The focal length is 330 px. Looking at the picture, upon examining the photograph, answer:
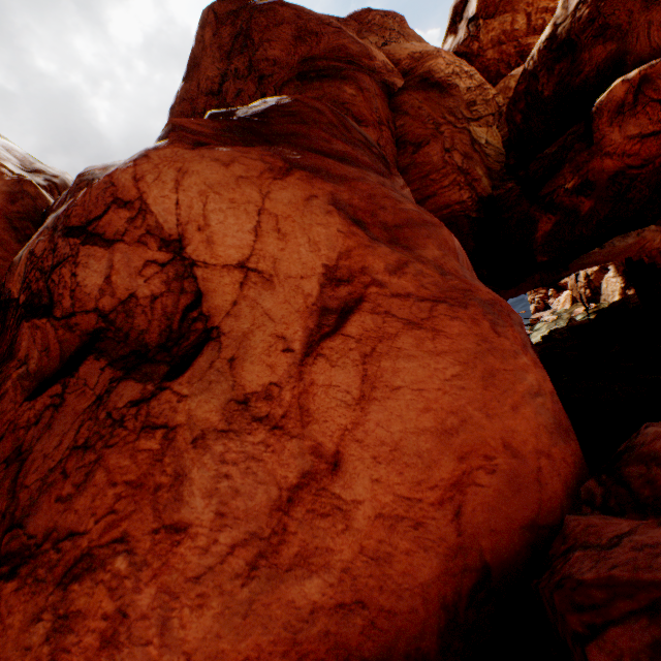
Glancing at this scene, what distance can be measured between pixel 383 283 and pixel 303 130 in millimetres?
6896

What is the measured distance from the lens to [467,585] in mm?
5902

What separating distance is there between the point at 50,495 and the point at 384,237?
879 cm

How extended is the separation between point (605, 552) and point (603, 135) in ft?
55.0

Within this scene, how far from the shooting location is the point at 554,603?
4641 mm

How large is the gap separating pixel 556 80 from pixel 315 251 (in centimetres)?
1917

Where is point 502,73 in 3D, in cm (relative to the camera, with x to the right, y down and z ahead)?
(1531, -2285, 2942)

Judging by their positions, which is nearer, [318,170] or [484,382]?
[484,382]

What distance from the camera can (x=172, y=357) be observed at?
23.3ft

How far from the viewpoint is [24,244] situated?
35.7 feet

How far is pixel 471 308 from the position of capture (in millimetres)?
8180

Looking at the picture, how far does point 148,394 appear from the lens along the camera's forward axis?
6.61m

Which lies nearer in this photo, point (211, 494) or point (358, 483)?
point (211, 494)

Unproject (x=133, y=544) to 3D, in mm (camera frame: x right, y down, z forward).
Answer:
(-3058, 3331, 5137)

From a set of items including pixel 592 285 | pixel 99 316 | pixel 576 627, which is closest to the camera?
pixel 576 627

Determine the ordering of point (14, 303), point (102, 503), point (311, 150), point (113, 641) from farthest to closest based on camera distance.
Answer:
1. point (311, 150)
2. point (14, 303)
3. point (102, 503)
4. point (113, 641)

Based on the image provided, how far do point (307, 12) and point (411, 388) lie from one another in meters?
28.5

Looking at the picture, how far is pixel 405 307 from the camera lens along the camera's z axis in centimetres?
766

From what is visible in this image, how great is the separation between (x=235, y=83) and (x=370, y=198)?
20848mm

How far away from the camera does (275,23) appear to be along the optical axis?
21828mm

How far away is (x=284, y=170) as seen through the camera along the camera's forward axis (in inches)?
342

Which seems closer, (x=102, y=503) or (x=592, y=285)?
(x=102, y=503)

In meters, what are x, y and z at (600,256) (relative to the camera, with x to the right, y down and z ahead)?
(15.05, -4.12, 18.42)
